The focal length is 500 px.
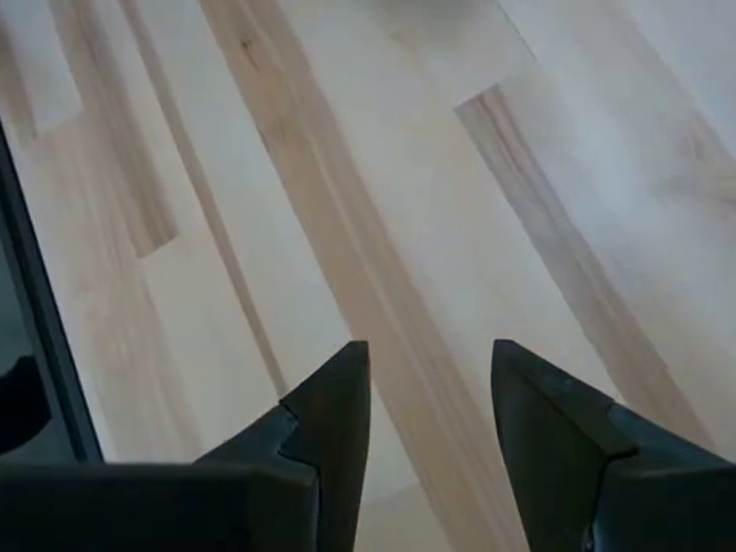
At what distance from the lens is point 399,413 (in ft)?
0.710

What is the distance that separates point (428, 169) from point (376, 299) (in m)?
0.065

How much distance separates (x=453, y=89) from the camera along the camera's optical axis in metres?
0.236

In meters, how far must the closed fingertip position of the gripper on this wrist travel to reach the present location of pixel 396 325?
0.115

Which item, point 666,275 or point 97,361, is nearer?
point 666,275

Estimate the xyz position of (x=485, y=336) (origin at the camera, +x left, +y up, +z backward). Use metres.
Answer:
(-0.050, -0.026, -0.213)

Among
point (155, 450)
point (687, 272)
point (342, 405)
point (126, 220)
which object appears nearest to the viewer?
point (342, 405)

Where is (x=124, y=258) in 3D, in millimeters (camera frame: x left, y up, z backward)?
(128, 9, -265)

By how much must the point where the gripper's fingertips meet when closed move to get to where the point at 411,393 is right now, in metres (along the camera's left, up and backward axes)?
(-0.006, -0.031, -0.108)

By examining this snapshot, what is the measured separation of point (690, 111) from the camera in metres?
0.208

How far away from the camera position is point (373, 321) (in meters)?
0.226

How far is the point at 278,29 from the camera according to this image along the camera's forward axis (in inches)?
10.47

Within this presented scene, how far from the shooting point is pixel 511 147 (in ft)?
0.737

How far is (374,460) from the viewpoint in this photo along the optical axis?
21.5 centimetres

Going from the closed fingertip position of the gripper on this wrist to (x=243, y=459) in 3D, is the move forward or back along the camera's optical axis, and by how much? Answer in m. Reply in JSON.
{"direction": "back", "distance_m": 0.048}

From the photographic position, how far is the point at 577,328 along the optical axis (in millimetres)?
205

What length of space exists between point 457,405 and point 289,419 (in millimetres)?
152

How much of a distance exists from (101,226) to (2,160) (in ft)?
0.285

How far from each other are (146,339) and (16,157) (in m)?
0.145

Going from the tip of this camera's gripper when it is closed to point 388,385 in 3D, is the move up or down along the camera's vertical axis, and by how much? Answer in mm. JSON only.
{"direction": "down", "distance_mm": 29}

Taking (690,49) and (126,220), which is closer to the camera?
(690,49)

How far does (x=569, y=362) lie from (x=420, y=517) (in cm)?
8.9

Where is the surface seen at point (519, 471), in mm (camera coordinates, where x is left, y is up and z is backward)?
(-27, -34, -86)

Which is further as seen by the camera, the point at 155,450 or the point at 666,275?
the point at 155,450

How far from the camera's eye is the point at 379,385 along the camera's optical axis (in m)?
0.221

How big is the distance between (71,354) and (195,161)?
0.395 ft

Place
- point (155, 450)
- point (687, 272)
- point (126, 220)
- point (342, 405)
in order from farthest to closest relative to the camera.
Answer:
1. point (126, 220)
2. point (155, 450)
3. point (687, 272)
4. point (342, 405)
